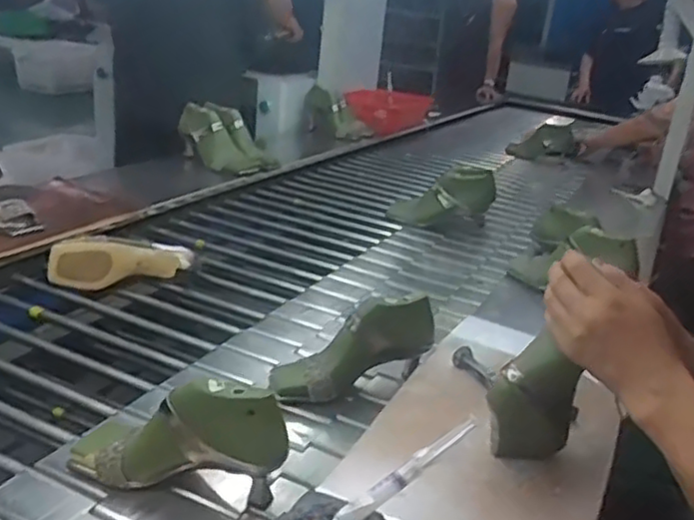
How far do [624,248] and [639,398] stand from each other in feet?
1.92

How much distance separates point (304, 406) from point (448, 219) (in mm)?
834

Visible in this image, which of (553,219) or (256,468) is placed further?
(553,219)

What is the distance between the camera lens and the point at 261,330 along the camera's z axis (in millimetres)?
1078

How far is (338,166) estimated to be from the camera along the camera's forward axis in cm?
219.9

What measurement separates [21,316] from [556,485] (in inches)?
31.40

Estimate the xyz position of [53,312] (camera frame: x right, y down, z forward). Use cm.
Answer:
(-44.0, 8.0, 107.5)

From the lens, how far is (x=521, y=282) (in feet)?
4.12

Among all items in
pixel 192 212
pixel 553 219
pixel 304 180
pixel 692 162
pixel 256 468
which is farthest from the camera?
pixel 692 162

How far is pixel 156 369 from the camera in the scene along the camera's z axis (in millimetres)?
982

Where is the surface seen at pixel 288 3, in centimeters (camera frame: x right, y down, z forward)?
(-20.1, -88.6, 242.6)

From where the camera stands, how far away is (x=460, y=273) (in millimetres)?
1412

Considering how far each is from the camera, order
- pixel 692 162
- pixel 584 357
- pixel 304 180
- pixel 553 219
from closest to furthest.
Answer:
pixel 584 357
pixel 553 219
pixel 304 180
pixel 692 162

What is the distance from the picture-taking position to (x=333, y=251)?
144.2 cm

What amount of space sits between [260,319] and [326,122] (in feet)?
4.75

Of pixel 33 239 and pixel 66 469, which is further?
pixel 33 239

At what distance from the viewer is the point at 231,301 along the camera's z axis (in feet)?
3.82

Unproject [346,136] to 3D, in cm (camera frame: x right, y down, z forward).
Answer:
(-0.1, -42.6, 239.7)

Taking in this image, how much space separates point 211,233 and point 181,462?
0.84 metres

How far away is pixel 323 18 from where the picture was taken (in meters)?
2.42

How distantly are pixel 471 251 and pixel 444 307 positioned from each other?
41.6cm

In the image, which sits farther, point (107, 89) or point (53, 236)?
point (107, 89)

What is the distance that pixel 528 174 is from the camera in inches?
112.56
